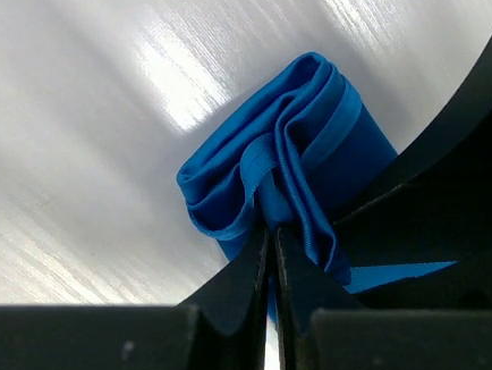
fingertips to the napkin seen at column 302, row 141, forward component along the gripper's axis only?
Approx. 0.9 inches
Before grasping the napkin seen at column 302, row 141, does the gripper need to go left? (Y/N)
N
